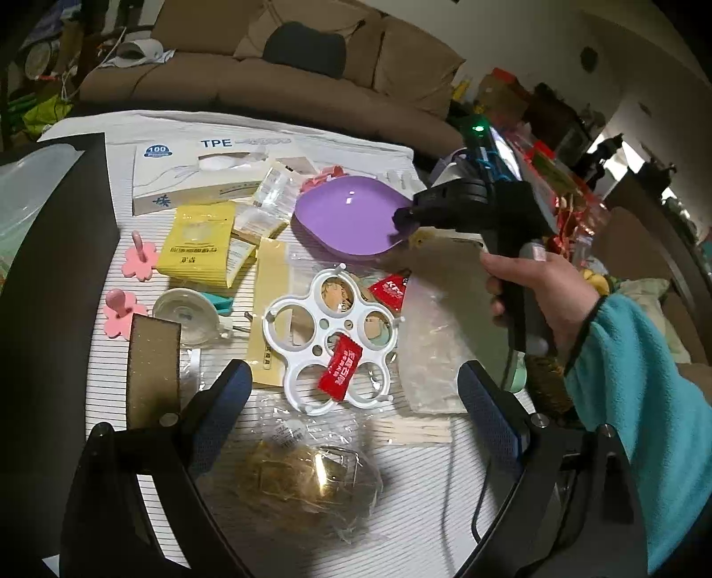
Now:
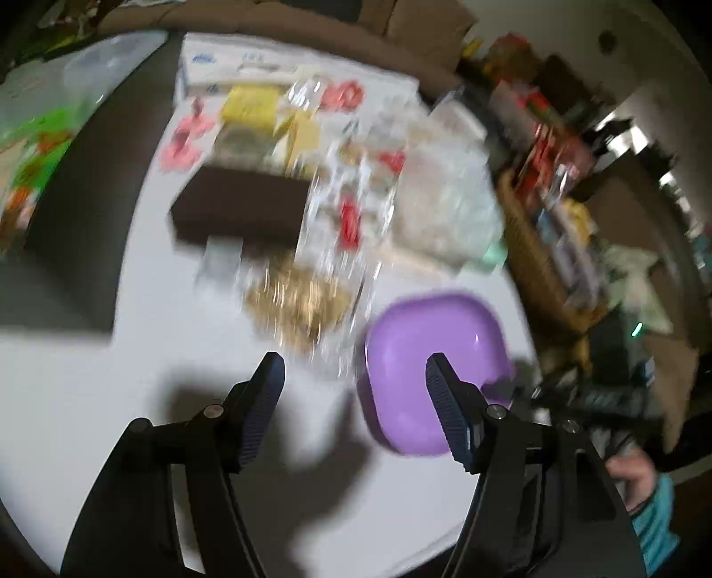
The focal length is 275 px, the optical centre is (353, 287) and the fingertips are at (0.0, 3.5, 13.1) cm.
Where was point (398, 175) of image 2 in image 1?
[399, 311]
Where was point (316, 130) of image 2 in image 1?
[285, 265]
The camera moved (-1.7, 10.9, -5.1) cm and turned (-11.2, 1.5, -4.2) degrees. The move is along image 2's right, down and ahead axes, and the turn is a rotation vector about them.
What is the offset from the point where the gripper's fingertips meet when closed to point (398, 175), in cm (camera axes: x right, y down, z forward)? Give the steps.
Match in image 1: (399, 311)
Lens distortion: too large to triangulate
Depth: about 29.9 cm
Right of the camera: about 5.2 cm
Down from the camera: about -13.0 cm
Offset = (right, down, depth) - fingertips = (5.2, -13.0, 29.9) - (0.0, 3.5, 13.1) = (5.2, -16.5, 16.8) cm
Is that point where the fingertips would close? no
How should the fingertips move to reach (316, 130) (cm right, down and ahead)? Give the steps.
Match in image 1: (285, 265)
Lens distortion: too large to triangulate
Depth: about 24.5 cm
Right of the camera: about -3.8 cm
Down from the camera: about -16.0 cm
Offset = (right, down, depth) - fingertips = (-3.8, -16.0, 24.5) - (0.0, 3.5, 13.1) = (-3.8, -19.5, 11.4) cm
Is that point where the fingertips would close? no
